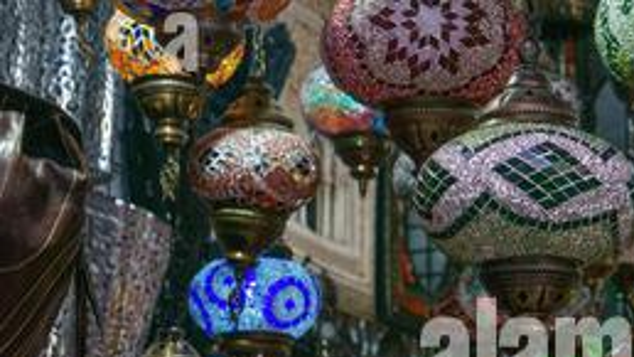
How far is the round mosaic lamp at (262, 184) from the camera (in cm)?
385.0
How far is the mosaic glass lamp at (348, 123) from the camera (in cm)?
430.9
